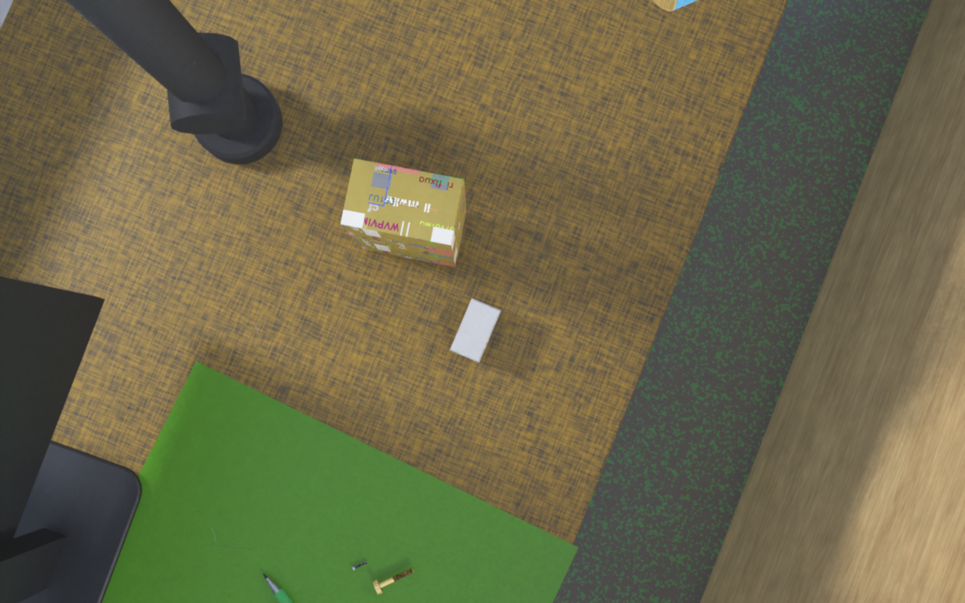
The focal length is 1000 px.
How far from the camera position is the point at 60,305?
86.8 centimetres

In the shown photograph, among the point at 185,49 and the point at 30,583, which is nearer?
the point at 185,49

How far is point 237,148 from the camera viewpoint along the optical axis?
1011 mm

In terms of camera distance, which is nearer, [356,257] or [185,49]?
[185,49]

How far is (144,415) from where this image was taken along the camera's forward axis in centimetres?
102.5

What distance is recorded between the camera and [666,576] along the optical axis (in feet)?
5.57

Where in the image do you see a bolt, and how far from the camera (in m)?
(390, 580), 1.003 m

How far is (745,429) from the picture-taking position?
1.72 metres

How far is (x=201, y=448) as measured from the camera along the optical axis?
40.24 inches

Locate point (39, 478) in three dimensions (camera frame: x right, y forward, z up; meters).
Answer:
(-0.449, 1.009, -0.179)

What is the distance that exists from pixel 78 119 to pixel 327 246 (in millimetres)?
295

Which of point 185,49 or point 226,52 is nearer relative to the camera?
point 185,49

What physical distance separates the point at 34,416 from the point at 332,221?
342mm

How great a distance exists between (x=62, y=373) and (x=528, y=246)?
1.538ft

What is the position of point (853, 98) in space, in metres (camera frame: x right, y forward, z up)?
(0.655, 1.761, 0.359)

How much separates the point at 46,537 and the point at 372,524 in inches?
12.54

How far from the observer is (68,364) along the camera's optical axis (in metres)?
0.93

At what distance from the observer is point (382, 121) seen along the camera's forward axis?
1.05 metres
